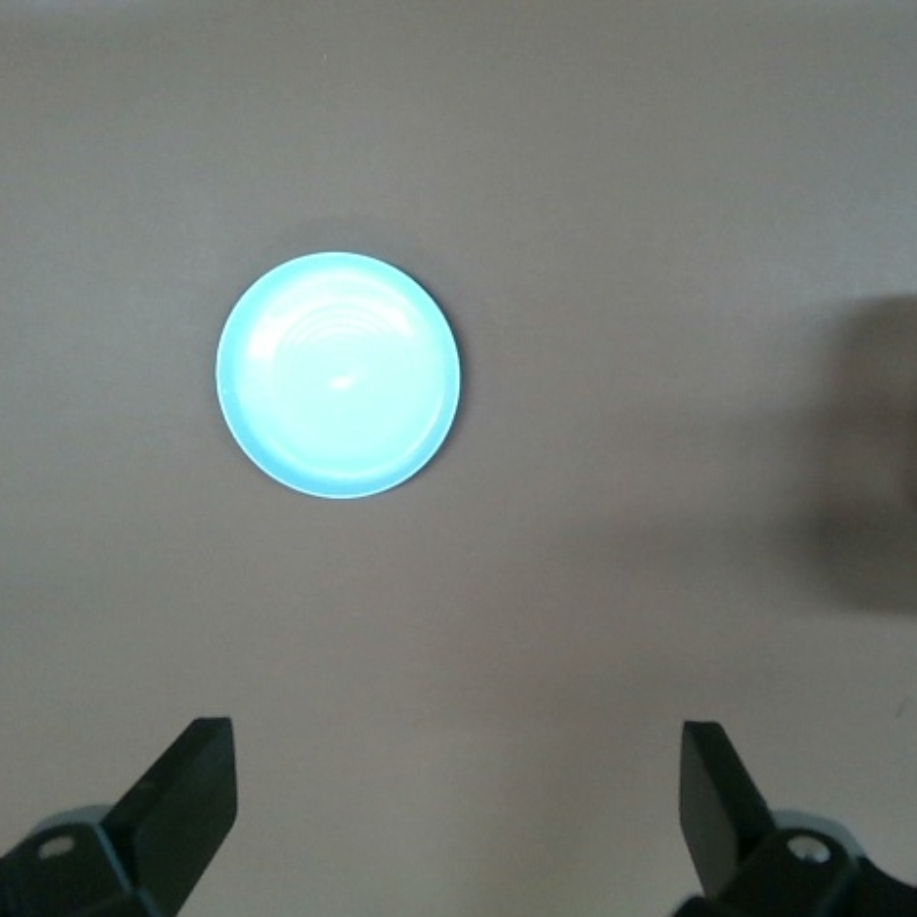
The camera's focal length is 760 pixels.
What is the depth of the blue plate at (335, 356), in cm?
57.0
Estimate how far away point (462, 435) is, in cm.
59.4
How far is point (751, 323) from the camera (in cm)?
58.0
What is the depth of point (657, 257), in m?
0.573
